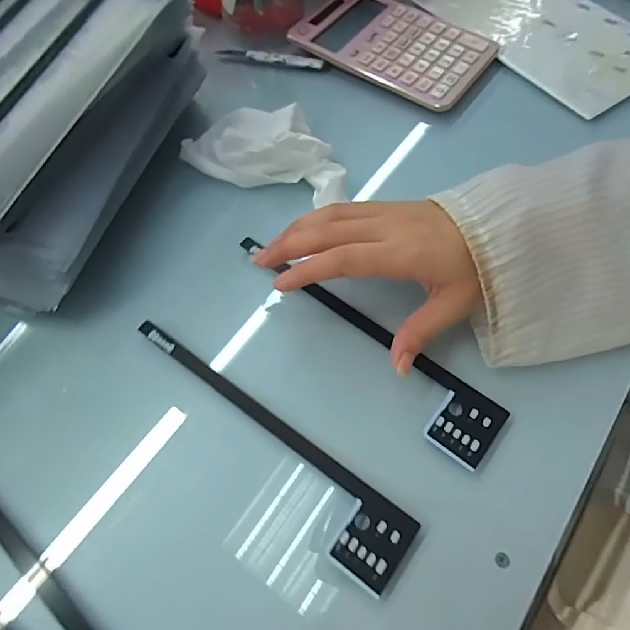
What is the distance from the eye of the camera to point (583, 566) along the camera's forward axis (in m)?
0.312

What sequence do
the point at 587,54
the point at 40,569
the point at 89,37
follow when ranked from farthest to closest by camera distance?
1. the point at 587,54
2. the point at 89,37
3. the point at 40,569

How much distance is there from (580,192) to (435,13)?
309mm

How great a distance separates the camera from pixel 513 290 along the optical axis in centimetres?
27.2

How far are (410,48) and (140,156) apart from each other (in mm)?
266

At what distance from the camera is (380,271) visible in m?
0.281

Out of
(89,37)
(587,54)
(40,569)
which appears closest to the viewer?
(40,569)

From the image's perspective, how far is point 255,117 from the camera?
381 millimetres

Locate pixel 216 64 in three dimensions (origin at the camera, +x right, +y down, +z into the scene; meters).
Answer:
(-0.100, -0.253, 0.477)

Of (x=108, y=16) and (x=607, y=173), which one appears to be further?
(x=108, y=16)

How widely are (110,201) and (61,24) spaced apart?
117mm

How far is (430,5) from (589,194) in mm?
322

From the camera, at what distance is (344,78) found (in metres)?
0.443

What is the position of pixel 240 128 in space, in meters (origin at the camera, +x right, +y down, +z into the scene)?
(-0.062, -0.153, 0.386)

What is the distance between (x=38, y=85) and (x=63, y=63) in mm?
24

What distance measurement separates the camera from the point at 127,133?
0.365m

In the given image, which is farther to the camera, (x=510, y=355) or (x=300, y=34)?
(x=300, y=34)

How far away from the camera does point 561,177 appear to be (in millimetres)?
279

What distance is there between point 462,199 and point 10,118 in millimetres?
275

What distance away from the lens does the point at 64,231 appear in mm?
316

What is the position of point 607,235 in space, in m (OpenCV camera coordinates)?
(0.171, -0.046, 0.273)

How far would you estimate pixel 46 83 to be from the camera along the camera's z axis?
0.292 metres

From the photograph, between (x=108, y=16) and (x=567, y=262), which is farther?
(x=108, y=16)
